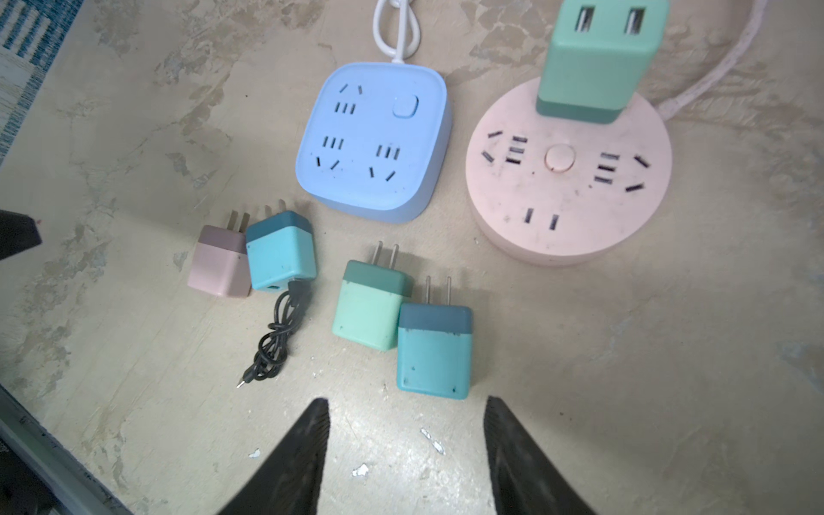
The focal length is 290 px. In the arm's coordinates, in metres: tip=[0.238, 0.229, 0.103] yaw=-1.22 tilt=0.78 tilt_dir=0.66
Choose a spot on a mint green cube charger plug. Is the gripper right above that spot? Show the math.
Mint green cube charger plug: at (376, 288)
Spot straight below the gripper: (438, 387)
Error right in the picture ≈ -0.035 m
Error up in the picture ≈ 0.050 m
Picture right, in the arm's axes = (cos(yaw), sin(yaw)) = (cos(-1.22), sin(-1.22)) = (0.344, -0.939)
Picture up, in the arm's axes = (-sin(yaw), cos(yaw)) = (0.939, 0.344)
Move = error right * picture right + error up * picture up = -0.035 * (0.344, -0.939) + 0.050 * (0.939, 0.344) = (0.035, 0.050) m
Target = tip + move = (0.238, 0.229) + (0.035, 0.050) = (0.273, 0.279) m
Distance to move = sqrt(0.035^2 + 0.050^2) = 0.061 m
Lined up (within 0.02 m)? 0.061 >= 0.02, so no
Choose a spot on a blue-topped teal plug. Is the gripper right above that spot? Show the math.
Blue-topped teal plug: at (433, 326)
Spot straight below the gripper: (438, 387)
Error right in the picture ≈ -0.002 m
Error up in the picture ≈ 0.029 m
Picture right, in the arm's axes = (cos(yaw), sin(yaw)) = (cos(-1.22), sin(-1.22)) = (0.344, -0.939)
Picture up, in the arm's axes = (-sin(yaw), cos(yaw)) = (0.939, 0.344)
Move = error right * picture right + error up * picture up = -0.002 * (0.344, -0.939) + 0.029 * (0.939, 0.344) = (0.027, 0.012) m
Target = tip + move = (0.238, 0.229) + (0.027, 0.012) = (0.265, 0.241) m
Distance to move = sqrt(0.027^2 + 0.012^2) = 0.030 m
Lined up (within 0.02 m)? 0.030 >= 0.02, so no
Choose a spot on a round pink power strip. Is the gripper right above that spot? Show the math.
Round pink power strip: at (568, 183)
Spot straight below the gripper: (438, 387)
Error right in the picture ≈ 0.074 m
Error up in the picture ≈ 0.097 m
Picture right, in the arm's axes = (cos(yaw), sin(yaw)) = (cos(-1.22), sin(-1.22)) = (0.344, -0.939)
Picture up, in the arm's axes = (-sin(yaw), cos(yaw)) = (0.939, 0.344)
Move = error right * picture right + error up * picture up = 0.074 * (0.344, -0.939) + 0.097 * (0.939, 0.344) = (0.117, -0.036) m
Target = tip + move = (0.238, 0.229) + (0.117, -0.036) = (0.355, 0.193) m
Distance to move = sqrt(0.117^2 + (-0.036)^2) = 0.122 m
Lined up (within 0.02 m)? 0.122 >= 0.02, so no
